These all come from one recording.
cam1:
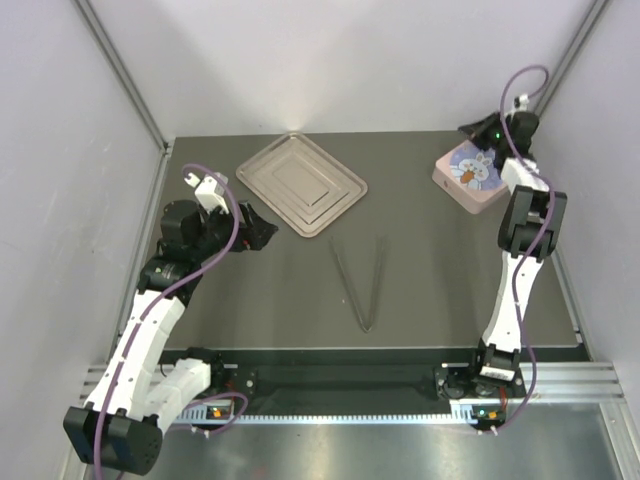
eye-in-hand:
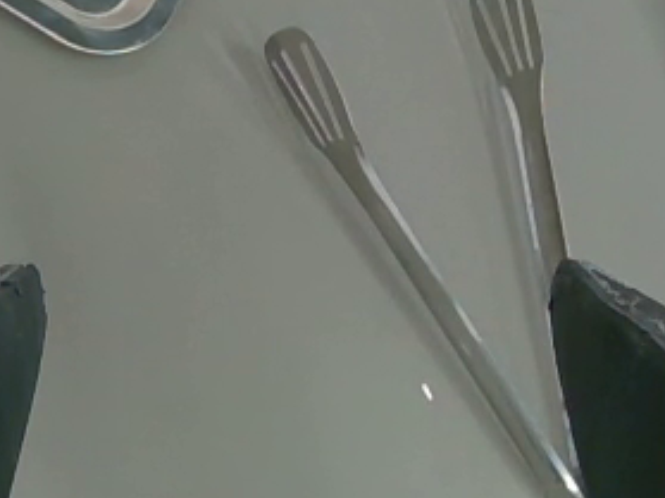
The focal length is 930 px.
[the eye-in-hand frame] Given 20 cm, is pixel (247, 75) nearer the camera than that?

no

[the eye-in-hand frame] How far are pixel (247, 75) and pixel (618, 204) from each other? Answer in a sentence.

distance from pixel (247, 75) to pixel (618, 204) is roughly 22.8 cm

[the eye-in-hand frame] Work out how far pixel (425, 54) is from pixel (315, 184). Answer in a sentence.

Pixel (425, 54) and pixel (315, 184) are 9.8 cm apart.

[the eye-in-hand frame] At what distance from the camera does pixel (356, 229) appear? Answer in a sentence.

The distance from the camera to pixel (356, 229) is 43.0 cm.

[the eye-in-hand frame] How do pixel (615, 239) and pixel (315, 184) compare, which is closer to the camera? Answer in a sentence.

Between pixel (315, 184) and pixel (615, 239), the nearer to the camera turns out to be pixel (315, 184).

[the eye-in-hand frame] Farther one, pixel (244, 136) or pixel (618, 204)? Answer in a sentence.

Between pixel (244, 136) and pixel (618, 204), the more distant from the lens is pixel (618, 204).

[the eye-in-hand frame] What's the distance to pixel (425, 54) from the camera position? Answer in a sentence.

Along the camera's viewing axis, pixel (425, 54) is 46.6 cm out.

